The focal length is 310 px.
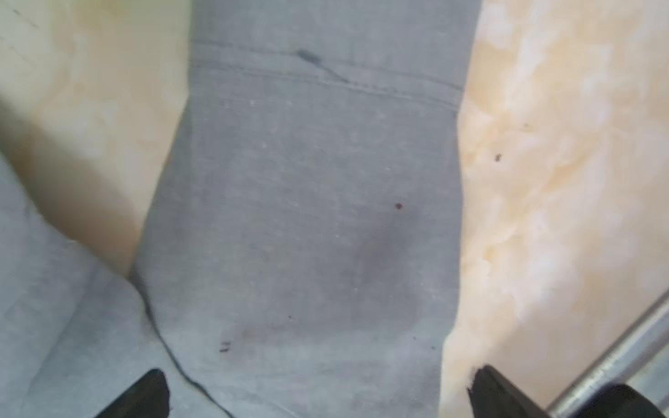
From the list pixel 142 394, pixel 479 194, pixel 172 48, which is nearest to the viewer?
pixel 142 394

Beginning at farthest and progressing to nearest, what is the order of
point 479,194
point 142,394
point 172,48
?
point 479,194 > point 172,48 > point 142,394

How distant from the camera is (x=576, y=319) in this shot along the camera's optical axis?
0.145m

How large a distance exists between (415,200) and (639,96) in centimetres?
9.5

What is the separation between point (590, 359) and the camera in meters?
0.151

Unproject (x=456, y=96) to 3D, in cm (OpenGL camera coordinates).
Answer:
(4.5, 4.0, -11.8)

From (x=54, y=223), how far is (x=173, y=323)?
0.056m

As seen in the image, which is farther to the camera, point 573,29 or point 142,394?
point 573,29

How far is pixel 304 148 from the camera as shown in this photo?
114mm

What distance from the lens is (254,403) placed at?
0.134 meters

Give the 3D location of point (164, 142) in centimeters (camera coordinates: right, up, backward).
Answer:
(-6.2, 2.3, -10.8)

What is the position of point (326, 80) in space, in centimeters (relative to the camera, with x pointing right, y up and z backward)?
(-0.3, 4.3, -11.0)

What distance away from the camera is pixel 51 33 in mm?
98

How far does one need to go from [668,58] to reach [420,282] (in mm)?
124

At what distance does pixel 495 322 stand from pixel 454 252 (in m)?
0.039

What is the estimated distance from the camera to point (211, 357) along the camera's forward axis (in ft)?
0.406

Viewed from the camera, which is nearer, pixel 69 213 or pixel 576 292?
pixel 69 213

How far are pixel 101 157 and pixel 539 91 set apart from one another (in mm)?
165

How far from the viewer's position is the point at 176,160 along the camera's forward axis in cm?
11.0

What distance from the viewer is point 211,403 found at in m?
0.132

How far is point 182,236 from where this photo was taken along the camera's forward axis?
0.380ft

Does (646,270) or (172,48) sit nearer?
(172,48)

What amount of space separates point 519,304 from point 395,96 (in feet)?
0.332
